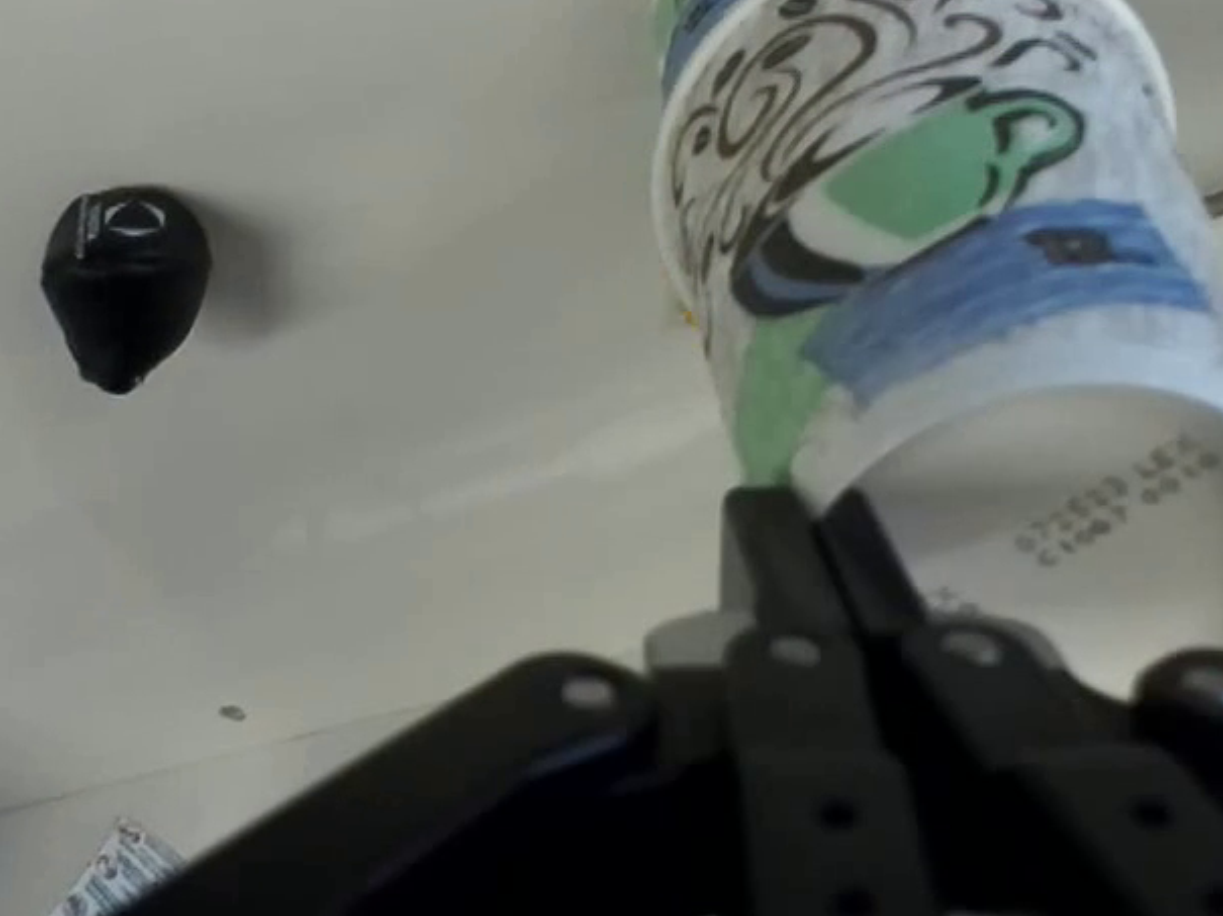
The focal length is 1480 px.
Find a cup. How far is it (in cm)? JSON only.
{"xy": [957, 294], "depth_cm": 16.6}
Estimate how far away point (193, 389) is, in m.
0.595
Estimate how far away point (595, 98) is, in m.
0.482
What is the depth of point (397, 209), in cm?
52.2
